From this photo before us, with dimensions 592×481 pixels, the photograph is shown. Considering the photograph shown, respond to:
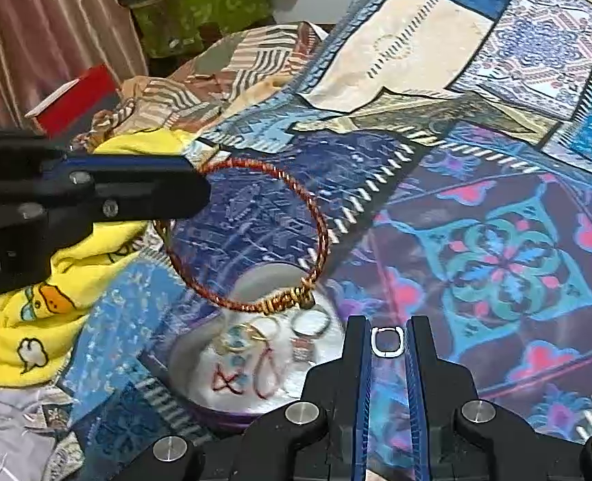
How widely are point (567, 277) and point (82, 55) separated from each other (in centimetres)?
191.7

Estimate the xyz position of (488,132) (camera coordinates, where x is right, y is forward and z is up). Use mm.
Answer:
(161, 325, 92)

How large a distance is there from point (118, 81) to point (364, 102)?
1564 mm

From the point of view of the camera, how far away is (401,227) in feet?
0.895

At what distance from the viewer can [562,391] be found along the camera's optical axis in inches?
7.25

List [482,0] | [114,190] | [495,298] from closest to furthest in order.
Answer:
[114,190] < [495,298] < [482,0]

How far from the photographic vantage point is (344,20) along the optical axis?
1.982 feet

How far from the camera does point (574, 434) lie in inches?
6.73

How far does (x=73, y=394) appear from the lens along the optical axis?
0.404m

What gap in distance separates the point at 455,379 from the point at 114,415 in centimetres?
24.8

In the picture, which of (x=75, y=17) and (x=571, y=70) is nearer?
(x=571, y=70)

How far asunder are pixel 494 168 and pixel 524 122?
0.413 feet

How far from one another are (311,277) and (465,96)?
1.006ft

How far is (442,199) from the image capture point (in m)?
0.276

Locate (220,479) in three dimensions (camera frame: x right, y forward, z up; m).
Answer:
(-0.016, 0.068, -0.043)

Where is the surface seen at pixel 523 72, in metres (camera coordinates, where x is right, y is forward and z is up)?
(0.297, 0.476, 0.229)

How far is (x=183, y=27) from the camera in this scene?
144.7 centimetres

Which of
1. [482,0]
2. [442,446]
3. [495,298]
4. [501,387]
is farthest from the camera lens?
[482,0]

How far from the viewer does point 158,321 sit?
0.355 metres

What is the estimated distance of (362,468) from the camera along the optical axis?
0.070 m

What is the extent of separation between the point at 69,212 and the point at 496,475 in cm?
11.4

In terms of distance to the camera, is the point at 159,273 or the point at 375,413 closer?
the point at 375,413
